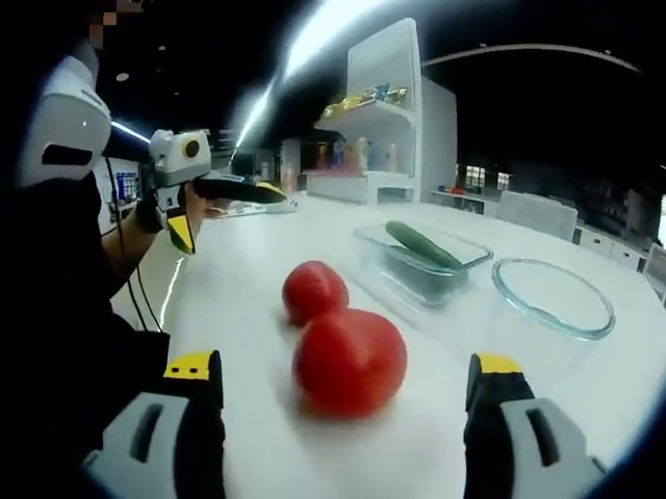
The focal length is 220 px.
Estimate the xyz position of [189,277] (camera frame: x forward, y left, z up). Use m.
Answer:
(0.299, 0.258, -0.044)

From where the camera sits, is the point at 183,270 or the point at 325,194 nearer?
the point at 183,270

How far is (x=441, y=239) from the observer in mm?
341

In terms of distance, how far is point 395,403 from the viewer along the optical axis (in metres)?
0.127

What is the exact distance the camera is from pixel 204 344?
16.9cm

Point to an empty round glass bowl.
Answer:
(552, 298)

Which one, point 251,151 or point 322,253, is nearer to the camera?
point 322,253

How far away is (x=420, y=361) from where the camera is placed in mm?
166

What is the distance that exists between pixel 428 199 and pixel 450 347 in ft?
10.232

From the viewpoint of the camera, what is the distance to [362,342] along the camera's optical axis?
109 millimetres

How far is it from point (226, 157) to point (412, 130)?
245.21 inches

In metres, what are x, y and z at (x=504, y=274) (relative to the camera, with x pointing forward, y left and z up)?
(0.200, -0.181, -0.028)

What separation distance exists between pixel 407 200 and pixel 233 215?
94.9 cm

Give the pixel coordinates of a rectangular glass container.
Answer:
(421,266)

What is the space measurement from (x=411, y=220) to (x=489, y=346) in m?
0.606

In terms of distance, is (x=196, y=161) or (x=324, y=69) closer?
(x=196, y=161)

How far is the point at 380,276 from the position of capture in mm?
326

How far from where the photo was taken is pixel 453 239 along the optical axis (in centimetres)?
32.4

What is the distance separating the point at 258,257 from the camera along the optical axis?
0.391m
